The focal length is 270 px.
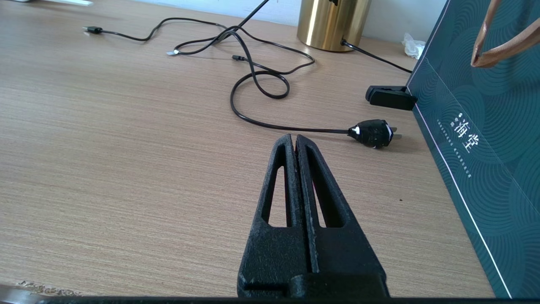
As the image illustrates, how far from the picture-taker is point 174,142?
0.282 metres

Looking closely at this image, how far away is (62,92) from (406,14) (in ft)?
2.057

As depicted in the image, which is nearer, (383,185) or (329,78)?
(383,185)

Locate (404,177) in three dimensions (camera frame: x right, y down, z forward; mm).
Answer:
(140, 25, 284)

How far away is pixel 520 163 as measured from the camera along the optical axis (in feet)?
0.653

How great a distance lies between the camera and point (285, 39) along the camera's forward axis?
0.533 m

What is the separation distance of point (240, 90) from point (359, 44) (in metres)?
0.327

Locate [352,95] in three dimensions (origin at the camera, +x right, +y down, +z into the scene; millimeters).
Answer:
(121, -86, 405)

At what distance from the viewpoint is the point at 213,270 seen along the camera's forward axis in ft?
0.619

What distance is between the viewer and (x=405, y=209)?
0.825 feet

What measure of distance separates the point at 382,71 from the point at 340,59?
0.076 m

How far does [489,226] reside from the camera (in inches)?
8.52

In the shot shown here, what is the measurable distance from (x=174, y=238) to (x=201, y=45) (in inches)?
14.22

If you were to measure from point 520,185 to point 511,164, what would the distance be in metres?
0.019

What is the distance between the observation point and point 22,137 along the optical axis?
261 millimetres

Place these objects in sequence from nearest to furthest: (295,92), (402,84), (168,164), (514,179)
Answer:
1. (514,179)
2. (168,164)
3. (295,92)
4. (402,84)

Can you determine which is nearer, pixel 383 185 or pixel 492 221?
pixel 492 221

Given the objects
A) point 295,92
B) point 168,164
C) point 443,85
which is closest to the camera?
point 168,164

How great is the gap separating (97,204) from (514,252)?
0.314 meters

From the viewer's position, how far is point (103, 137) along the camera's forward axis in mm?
273

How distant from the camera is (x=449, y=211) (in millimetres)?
255

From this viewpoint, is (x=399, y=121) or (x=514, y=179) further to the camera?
(x=399, y=121)

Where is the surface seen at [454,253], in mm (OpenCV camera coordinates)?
(152, 83, 223)
